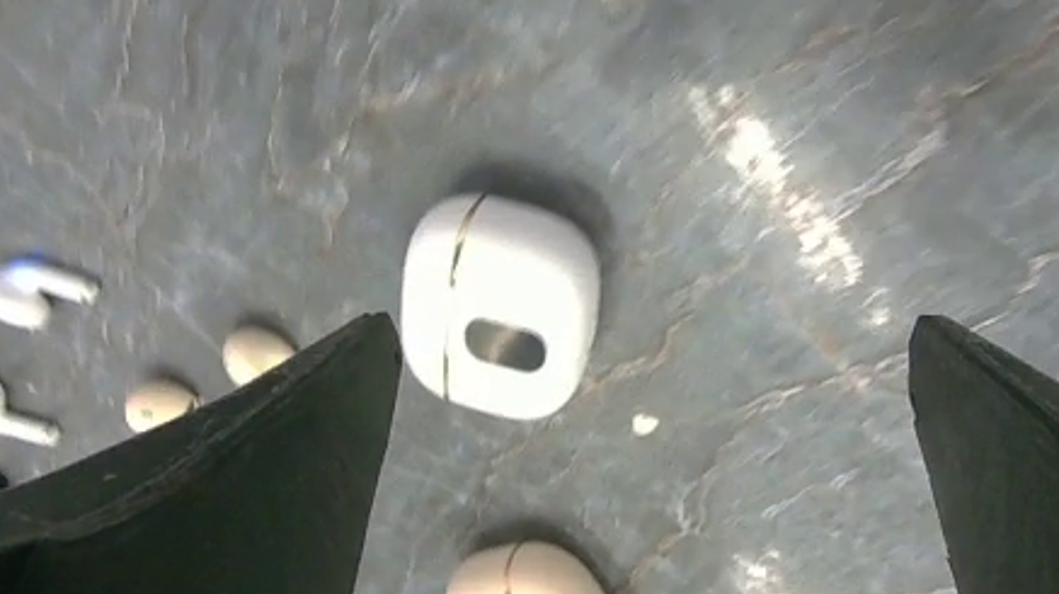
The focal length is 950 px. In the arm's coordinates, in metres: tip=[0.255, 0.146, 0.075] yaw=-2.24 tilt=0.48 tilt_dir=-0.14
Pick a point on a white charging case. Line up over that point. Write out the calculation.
White charging case: at (500, 301)
Going straight down, the gripper lands at: (731, 170)
Error right in the picture ≈ -0.045 m
Error up in the picture ≈ -0.025 m
Picture right, in the arm's axes = (cos(yaw), sin(yaw)) = (cos(-2.24), sin(-2.24)) = (-0.620, -0.784)
Picture up, in the arm's axes = (-sin(yaw), cos(yaw)) = (0.784, -0.620)
Move = error right × picture right + error up × picture up = -0.045 × (-0.620, -0.784) + (-0.025) × (0.784, -0.620) = (0.008, 0.051) m
Goal = tip + move = (0.255, 0.146) + (0.008, 0.051) = (0.263, 0.197) m
Length of the move = √(0.008² + 0.051²) = 0.052 m
Lined up already (within 0.02 m)? 0.052 ≥ 0.02, so no
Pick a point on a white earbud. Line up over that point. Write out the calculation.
White earbud: at (20, 289)
Going straight down, the gripper lands at: (731, 170)
Error right in the picture ≈ -0.198 m
Error up in the picture ≈ -0.052 m
Picture right, in the arm's axes = (cos(yaw), sin(yaw)) = (cos(-2.24), sin(-2.24)) = (-0.620, -0.784)
Picture up, in the arm's axes = (-sin(yaw), cos(yaw)) = (0.784, -0.620)
Move = error right × picture right + error up × picture up = -0.198 × (-0.620, -0.784) + (-0.052) × (0.784, -0.620) = (0.082, 0.187) m
Goal = tip + move = (0.255, 0.146) + (0.082, 0.187) = (0.337, 0.333) m
Length of the move = √(0.082² + 0.187²) = 0.204 m
Lined up already (within 0.02 m)? 0.204 ≥ 0.02, so no
